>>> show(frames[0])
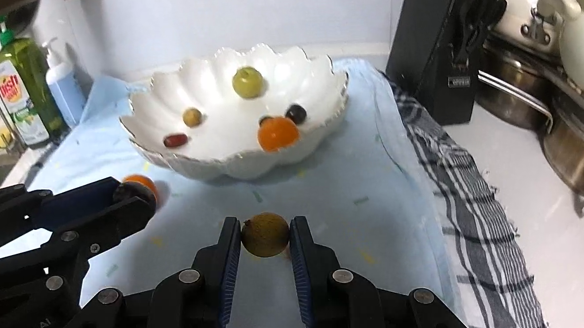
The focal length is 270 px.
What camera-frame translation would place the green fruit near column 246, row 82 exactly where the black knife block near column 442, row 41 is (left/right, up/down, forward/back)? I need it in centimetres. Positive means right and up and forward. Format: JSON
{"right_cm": 24.6, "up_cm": 3.4, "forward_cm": -12.7}

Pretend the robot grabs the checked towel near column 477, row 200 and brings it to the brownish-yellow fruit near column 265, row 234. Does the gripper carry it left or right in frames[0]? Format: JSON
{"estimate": "left"}

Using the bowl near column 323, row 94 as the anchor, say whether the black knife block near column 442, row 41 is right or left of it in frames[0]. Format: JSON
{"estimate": "right"}

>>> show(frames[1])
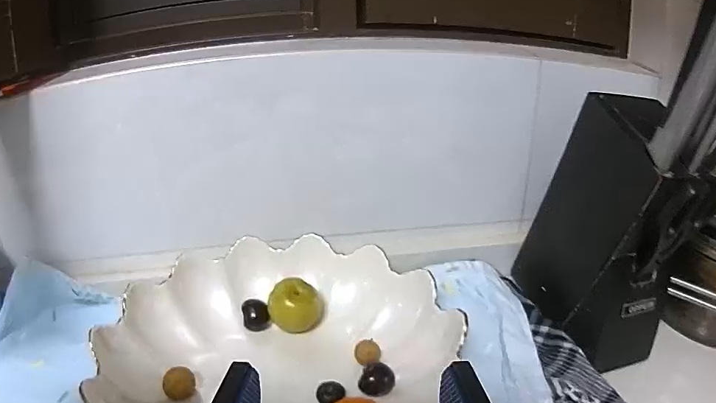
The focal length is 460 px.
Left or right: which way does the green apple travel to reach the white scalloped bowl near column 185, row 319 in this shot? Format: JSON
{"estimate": "left"}

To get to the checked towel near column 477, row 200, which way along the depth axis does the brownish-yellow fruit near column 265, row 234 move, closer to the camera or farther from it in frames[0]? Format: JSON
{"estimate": "farther"}

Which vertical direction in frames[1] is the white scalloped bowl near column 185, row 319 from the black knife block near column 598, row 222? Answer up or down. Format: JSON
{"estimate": "down"}

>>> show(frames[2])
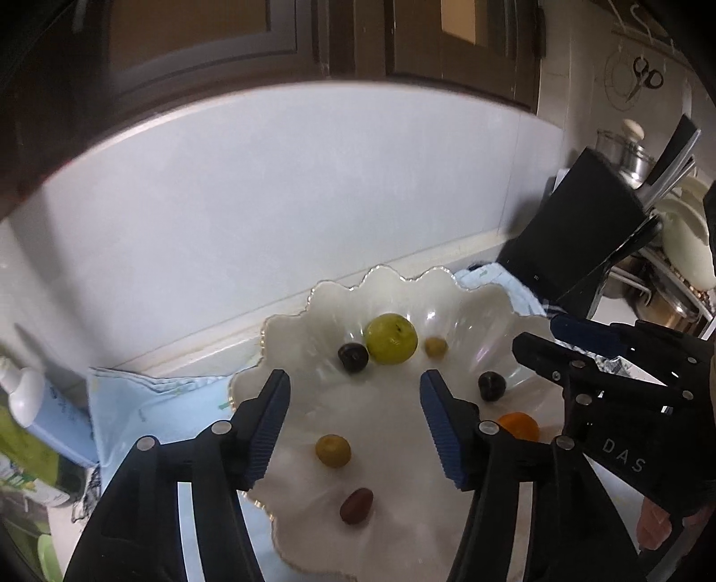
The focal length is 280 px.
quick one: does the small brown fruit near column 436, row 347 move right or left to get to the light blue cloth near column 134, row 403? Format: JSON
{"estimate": "left"}

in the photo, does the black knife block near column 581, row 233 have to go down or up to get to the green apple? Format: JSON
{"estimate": "down"}

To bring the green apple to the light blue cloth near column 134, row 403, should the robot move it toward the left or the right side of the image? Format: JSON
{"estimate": "left"}

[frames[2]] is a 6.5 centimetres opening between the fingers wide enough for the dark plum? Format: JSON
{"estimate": true}

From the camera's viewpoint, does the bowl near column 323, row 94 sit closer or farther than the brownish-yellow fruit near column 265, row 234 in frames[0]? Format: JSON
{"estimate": "farther"}

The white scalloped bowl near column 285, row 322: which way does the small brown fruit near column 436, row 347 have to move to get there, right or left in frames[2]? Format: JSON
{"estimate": "left"}

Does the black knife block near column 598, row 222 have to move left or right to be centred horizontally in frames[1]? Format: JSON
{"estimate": "left"}

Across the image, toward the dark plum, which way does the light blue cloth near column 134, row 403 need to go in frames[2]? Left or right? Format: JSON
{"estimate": "right"}

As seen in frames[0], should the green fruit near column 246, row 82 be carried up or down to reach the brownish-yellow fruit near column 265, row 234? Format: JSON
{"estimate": "down"}

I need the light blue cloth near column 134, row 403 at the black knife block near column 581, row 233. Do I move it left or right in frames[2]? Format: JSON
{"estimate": "right"}

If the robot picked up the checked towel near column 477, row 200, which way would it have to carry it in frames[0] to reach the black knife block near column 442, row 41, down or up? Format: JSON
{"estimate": "up"}

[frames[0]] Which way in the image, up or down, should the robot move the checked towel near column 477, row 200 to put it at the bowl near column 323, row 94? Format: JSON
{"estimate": "up"}

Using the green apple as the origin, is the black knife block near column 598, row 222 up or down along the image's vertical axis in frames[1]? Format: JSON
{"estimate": "up"}

